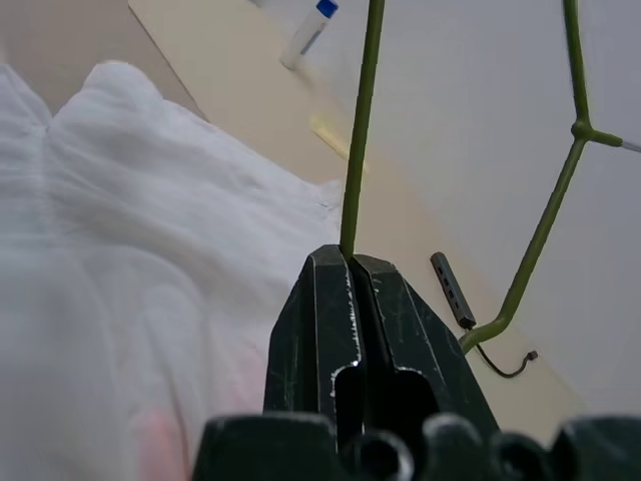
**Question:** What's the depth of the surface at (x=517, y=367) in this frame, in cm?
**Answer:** It's about 53.7 cm away.

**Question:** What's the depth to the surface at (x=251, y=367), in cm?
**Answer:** The surface at (x=251, y=367) sits about 20.8 cm away.

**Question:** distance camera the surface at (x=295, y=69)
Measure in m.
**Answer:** About 0.715 m.

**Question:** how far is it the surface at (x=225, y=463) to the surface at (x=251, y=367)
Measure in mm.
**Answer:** They're about 170 mm apart.

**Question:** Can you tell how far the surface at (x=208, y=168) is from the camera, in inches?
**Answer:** I'd estimate 11.8 in.

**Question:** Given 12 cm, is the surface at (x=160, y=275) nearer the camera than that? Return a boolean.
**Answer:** False

